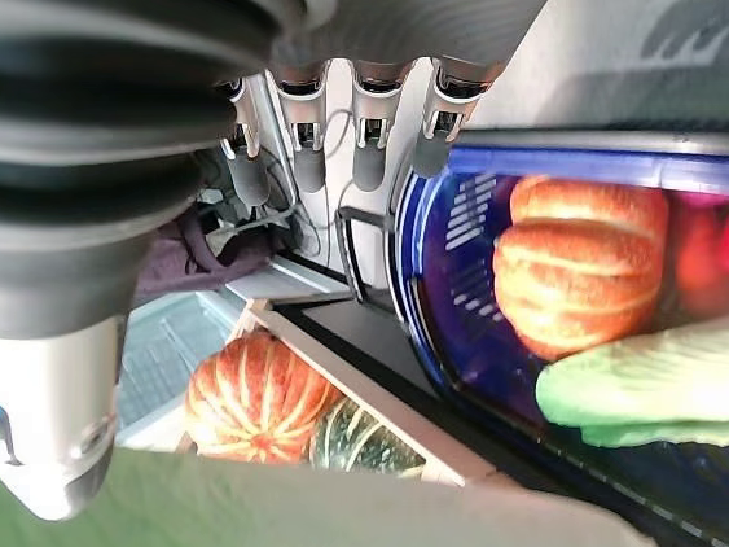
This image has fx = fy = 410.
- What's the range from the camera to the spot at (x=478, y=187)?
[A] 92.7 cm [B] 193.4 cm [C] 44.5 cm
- C
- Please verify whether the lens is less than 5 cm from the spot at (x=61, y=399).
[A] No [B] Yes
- A
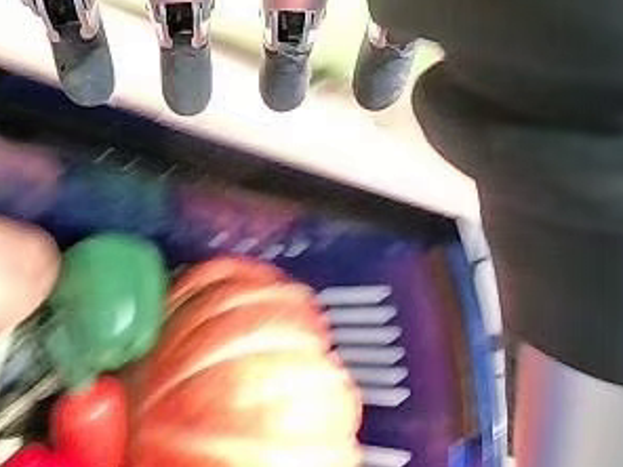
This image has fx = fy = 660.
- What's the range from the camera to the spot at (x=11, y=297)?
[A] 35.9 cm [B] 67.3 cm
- A
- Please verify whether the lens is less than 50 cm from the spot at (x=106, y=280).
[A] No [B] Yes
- B
